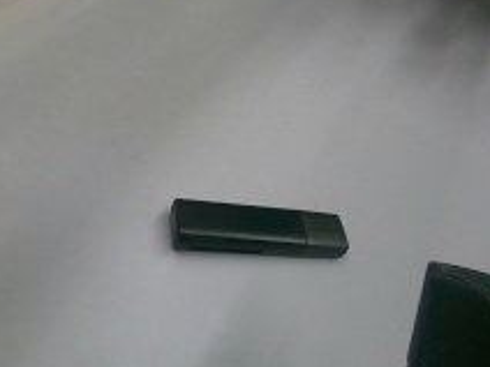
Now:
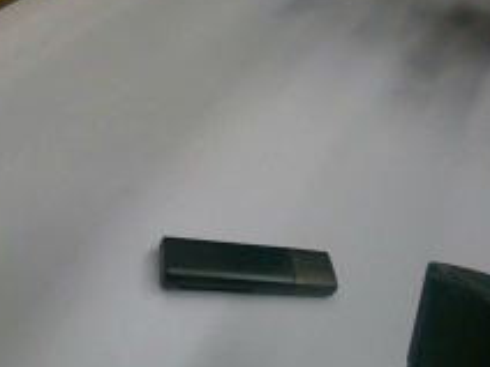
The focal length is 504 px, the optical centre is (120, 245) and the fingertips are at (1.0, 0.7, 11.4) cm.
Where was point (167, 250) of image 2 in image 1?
[179, 212]
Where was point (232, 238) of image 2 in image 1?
[244, 201]
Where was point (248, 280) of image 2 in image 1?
[260, 241]
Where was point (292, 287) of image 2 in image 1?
[303, 248]
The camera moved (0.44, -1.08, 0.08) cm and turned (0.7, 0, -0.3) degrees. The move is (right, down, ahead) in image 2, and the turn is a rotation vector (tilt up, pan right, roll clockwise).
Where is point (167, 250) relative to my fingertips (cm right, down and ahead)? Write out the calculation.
In image 1: (179, 212)
Lens distortion: small
Without the rotation = (179, 212) rotated by (-0.7, 0, 0.3) degrees = (179, 218)
Shift in y = 218 - 250 = -32 px
Pixels from centre = 218 - 245 = -27 px
Depth = (focal length * move down - pixels from centre * move ahead) / shift = (504 * (-1.08) - (-27) * 0.08) / (-32) = (-544.32 - (-2.16)) / (-32) = -542.16 / (-32) = 16.9 cm
Right of the camera = (x - centre x) * depth / focal length = (167 - 120) * 16.9 / 504 = 1.6 cm
Down from the camera = (y - centre y) * depth / focal length = (250 - 245) * 16.9 / 504 = 0.2 cm
From the fingertips = (right, down, depth) - fingertips = (1.6, 0.2, 16.9) - (1.0, 0.7, 11.4) = (0.6, -0.5, 5.5) cm
If I closed now, would that point be between the fingertips? no
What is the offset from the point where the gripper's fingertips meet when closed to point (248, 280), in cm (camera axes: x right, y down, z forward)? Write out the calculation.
In image 1: (260, 241)
Lens distortion: small
Without the rotation = (260, 241) rotated by (-0.7, 0, 0.3) degrees = (260, 248)
Shift in y = 248 - 280 = -32 px
Pixels from centre = 248 - 245 = 3 px
Depth = (focal length * move down - pixels from centre * move ahead) / shift = (504 * (-1.08) - 3 * 0.08) / (-32) = (-544.32 - 0.24) / (-32) = -544.56 / (-32) = 17.0 cm
Right of the camera = (x - centre x) * depth / focal length = (248 - 120) * 17.0 / 504 = 4.3 cm
Down from the camera = (y - centre y) * depth / focal length = (280 - 245) * 17.0 / 504 = 1.2 cm
From the fingertips = (right, down, depth) - fingertips = (4.3, 1.2, 17.0) - (1.0, 0.7, 11.4) = (3.3, 0.5, 5.6) cm
If I closed now, would that point be between the fingertips? no
